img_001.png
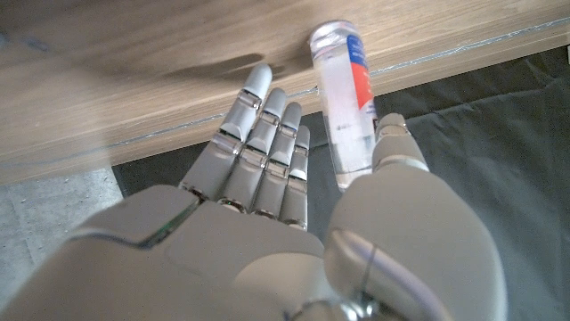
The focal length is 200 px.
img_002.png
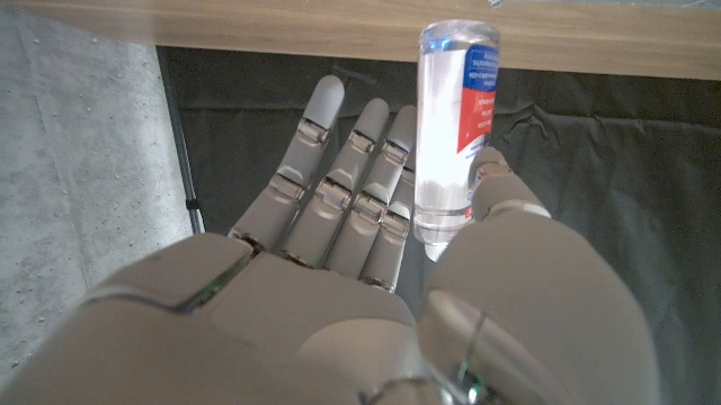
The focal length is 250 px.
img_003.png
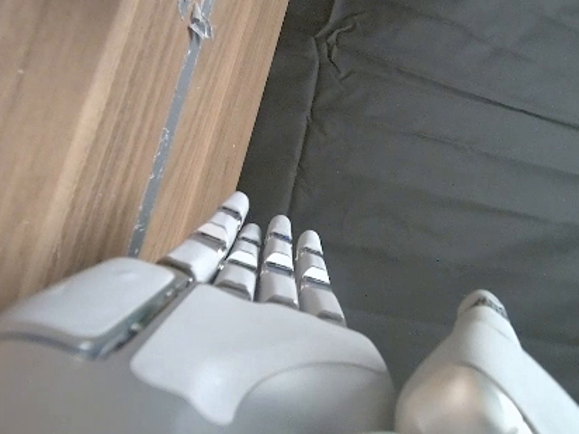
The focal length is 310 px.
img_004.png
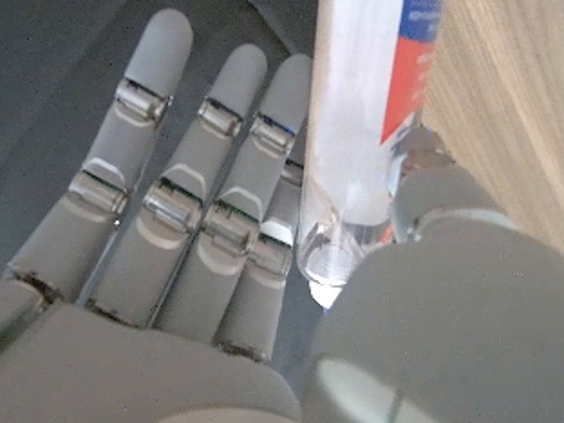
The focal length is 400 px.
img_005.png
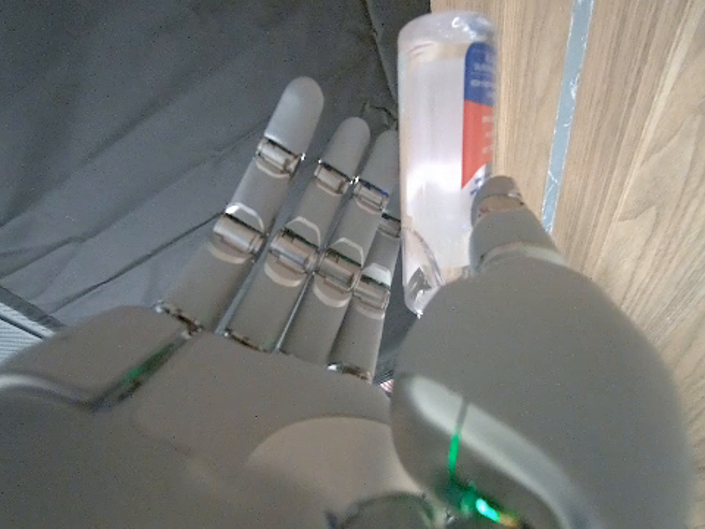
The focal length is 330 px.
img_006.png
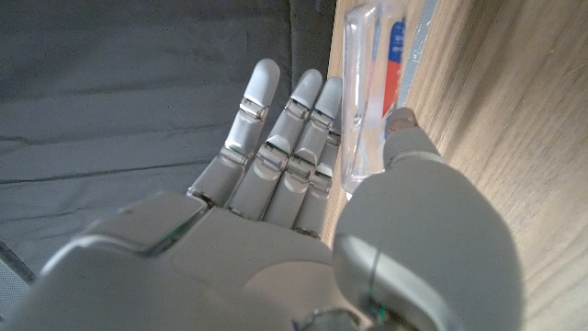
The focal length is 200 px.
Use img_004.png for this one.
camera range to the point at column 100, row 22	17.5 inches
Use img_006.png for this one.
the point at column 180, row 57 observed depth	16.3 inches
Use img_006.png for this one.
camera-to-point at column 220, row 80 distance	17.7 inches
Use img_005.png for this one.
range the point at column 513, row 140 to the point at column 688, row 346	10.2 inches
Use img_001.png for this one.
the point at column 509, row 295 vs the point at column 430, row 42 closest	the point at column 430, row 42
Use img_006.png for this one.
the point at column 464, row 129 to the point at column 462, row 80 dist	1.6 inches
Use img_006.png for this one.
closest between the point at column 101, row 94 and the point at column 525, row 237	the point at column 525, row 237
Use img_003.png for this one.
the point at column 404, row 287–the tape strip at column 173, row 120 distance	16.8 inches
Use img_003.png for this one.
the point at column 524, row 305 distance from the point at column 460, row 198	8.4 inches
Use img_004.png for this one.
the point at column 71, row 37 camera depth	17.4 inches
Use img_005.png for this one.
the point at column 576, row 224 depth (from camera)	14.8 inches
